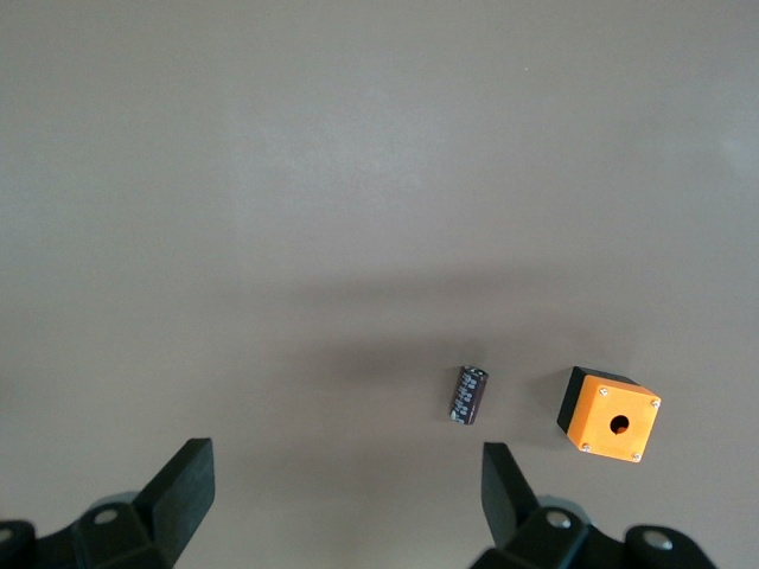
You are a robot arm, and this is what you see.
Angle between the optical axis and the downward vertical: 9°
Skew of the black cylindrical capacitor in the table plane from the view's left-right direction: 75°
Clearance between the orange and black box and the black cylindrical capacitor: 10 cm
